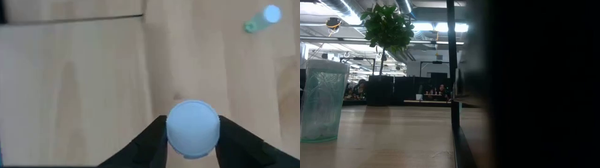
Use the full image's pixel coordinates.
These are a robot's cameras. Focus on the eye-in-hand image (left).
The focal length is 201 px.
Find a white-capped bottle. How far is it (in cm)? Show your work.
Location: (193, 128)
Opposite edges: (190, 100), (195, 158)
Size in pixels = √((195 − 190)² + (158 − 100)²) = 58 px
True size ≈ 2.7 cm
Distance from the camera = focal length × true size / size in pixels = 201 × 2.7 / 58 = 9.4 cm
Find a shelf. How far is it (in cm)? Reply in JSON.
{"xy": [67, 72], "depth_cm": 26.6}
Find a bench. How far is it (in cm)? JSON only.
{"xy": [233, 54], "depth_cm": 35.0}
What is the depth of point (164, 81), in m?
0.332
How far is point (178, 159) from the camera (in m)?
0.336
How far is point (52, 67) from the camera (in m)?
0.263
